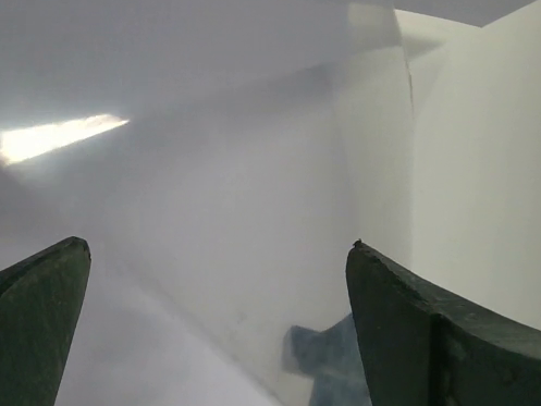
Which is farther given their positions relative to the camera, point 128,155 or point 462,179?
point 462,179

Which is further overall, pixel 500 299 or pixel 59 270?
pixel 500 299

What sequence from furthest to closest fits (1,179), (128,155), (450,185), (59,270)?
(450,185)
(128,155)
(1,179)
(59,270)

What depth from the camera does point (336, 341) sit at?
0.423 meters

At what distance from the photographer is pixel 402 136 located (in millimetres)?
989

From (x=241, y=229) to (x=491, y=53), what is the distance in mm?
781

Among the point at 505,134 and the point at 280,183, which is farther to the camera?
the point at 505,134

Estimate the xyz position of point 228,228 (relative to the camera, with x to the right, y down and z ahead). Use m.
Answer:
(-0.068, 0.039, 0.741)

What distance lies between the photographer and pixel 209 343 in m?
0.710

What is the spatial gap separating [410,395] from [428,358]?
0.040ft

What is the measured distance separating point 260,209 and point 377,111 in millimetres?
340

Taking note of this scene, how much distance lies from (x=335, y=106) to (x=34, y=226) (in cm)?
54.8

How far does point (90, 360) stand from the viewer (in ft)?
2.082

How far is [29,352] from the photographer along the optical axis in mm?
104

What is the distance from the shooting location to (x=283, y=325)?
2.518 ft

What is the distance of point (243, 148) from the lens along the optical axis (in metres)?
0.766

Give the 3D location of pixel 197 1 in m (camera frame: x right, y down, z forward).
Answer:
(-0.120, -0.331, 0.757)

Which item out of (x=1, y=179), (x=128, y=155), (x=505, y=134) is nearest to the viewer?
(x=1, y=179)

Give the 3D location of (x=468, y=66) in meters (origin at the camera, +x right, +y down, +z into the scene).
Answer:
(0.447, -0.309, 1.093)

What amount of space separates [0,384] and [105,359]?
60.8 cm

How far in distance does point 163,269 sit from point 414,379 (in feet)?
2.057

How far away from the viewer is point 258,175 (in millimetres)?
774

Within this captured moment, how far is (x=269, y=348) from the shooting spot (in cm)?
75.2
